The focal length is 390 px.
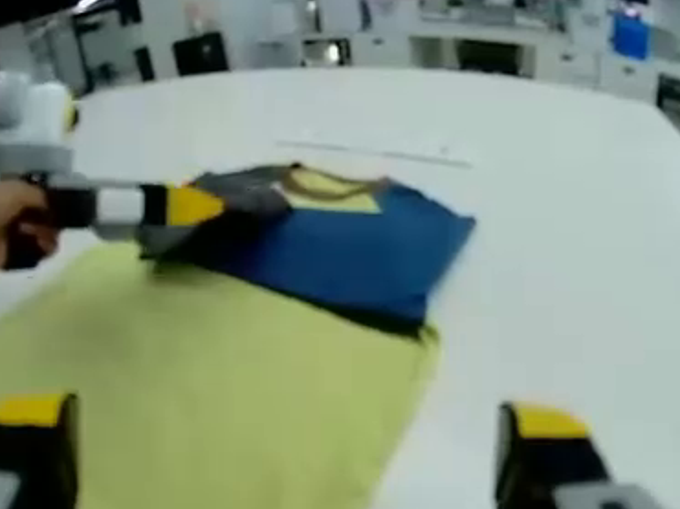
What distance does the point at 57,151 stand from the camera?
19.3 cm

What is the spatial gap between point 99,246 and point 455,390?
377 millimetres

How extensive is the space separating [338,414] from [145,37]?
11.733ft

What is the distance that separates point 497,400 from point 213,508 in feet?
0.545

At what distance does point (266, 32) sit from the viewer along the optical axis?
2.748 meters

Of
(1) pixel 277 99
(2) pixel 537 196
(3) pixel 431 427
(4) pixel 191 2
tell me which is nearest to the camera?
(3) pixel 431 427

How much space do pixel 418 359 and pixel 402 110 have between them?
0.547m

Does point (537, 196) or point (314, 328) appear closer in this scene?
point (314, 328)

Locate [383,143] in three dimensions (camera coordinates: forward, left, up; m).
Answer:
(0.535, -0.066, 0.157)

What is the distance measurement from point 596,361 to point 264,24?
10.782 ft

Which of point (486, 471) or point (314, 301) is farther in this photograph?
point (314, 301)

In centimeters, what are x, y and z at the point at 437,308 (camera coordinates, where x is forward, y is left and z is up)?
(27.1, -7.1, -3.9)

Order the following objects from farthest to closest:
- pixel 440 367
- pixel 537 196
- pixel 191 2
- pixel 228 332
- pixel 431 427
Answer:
pixel 191 2, pixel 537 196, pixel 228 332, pixel 440 367, pixel 431 427

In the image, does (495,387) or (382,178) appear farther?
(382,178)

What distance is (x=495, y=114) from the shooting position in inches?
24.77

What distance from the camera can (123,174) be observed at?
0.538 meters

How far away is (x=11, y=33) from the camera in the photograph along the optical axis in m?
3.291

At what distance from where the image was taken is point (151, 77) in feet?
9.814

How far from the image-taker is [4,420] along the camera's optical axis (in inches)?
2.56

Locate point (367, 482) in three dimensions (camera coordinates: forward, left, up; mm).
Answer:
(171, -18, -116)

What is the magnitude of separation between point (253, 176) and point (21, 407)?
419mm

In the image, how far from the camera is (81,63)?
4.426 m

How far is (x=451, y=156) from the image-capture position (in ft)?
1.575
